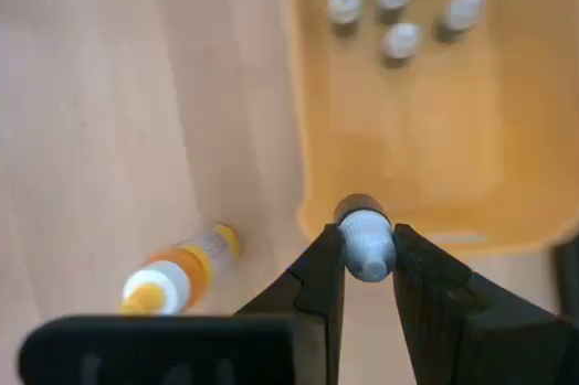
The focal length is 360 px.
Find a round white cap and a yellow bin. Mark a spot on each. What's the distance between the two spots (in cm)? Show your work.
Round white cap: pixel (401, 39), depth ≈ 19.9 cm
Yellow bin: pixel (453, 135), depth ≈ 24.0 cm
Offset across the image ≈ 6.5 cm
Depth offset = 24.0 - 19.9 = 4.1 cm
Distance = sqrt(offset across the image^2 + depth offset^2) = sqrt(6.5^2 + 4.1^2) = 7.7 cm
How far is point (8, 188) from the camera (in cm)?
26.2
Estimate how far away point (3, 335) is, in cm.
27.2
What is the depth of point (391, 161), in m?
0.244
